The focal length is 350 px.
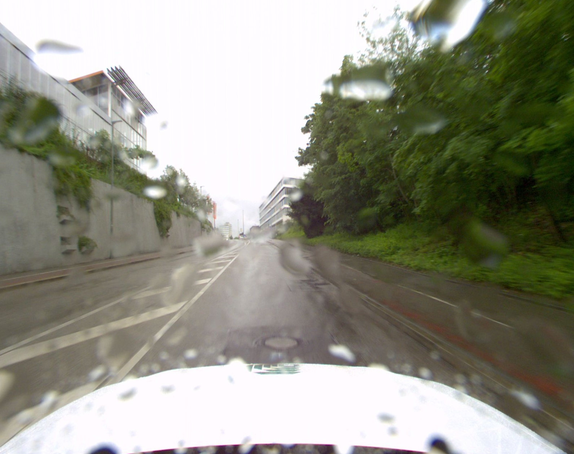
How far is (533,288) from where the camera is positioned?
23.2ft

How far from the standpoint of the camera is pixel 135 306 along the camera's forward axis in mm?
7295

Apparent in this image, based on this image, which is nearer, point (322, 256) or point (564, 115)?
point (564, 115)

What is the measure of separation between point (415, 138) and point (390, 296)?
4.01m

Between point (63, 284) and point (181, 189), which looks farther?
point (181, 189)

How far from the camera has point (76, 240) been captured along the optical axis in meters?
16.8

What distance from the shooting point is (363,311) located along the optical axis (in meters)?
6.92

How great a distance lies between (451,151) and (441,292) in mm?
3099

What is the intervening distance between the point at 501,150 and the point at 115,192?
2089 centimetres

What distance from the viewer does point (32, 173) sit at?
14.1 metres

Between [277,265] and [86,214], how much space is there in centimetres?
1068

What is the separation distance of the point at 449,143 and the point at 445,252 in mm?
5589

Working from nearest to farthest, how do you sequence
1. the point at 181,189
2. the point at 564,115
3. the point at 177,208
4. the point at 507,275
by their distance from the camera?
1. the point at 564,115
2. the point at 507,275
3. the point at 177,208
4. the point at 181,189

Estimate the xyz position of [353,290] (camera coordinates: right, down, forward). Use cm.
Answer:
(155, 150, 843)

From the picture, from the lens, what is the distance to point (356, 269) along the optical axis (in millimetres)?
12927

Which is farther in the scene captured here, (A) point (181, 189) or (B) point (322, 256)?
(A) point (181, 189)

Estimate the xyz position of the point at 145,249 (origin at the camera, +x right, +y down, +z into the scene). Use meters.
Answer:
(-10.74, 1.72, 25.68)

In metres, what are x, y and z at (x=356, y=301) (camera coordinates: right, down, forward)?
(1.48, 1.61, 7.73)

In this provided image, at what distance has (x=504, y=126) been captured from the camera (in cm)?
794

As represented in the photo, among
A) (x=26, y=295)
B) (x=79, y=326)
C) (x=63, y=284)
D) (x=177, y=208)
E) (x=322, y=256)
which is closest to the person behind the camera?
(x=79, y=326)

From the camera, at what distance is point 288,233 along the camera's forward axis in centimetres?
6202

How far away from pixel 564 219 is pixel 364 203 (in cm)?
1328

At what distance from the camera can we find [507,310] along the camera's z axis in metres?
5.97
